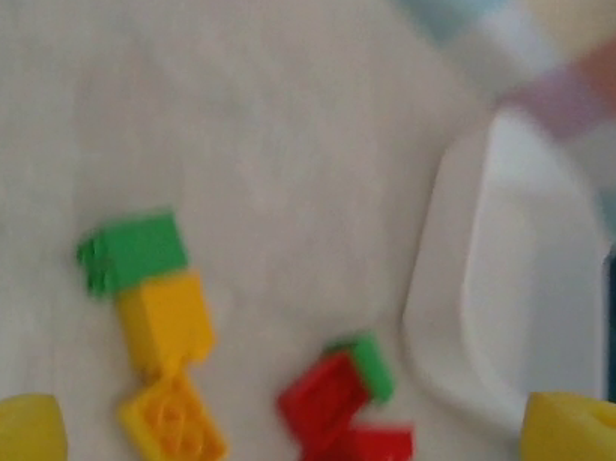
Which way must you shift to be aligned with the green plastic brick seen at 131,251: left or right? left
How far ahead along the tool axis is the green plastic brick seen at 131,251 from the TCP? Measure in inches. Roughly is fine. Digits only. 7
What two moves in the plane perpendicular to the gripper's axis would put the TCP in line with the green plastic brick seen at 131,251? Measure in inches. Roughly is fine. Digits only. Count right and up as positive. (-3, -3)
